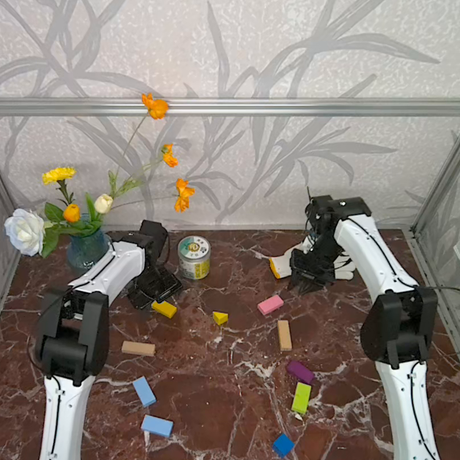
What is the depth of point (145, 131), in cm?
103.5
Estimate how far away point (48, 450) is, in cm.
63.8
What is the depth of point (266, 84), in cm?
94.6
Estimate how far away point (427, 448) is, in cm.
66.5
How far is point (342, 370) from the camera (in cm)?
95.1
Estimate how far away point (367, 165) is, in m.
1.122
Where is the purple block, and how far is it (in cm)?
(302, 371), 94.8 cm
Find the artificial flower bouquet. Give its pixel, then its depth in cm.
(28, 231), 76.0 cm
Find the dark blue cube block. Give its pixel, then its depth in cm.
(283, 445), 84.2 cm
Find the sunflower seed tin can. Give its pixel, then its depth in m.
(195, 251), 1.070 m
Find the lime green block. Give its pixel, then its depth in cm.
(300, 402), 89.4 cm
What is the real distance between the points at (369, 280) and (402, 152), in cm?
55.6
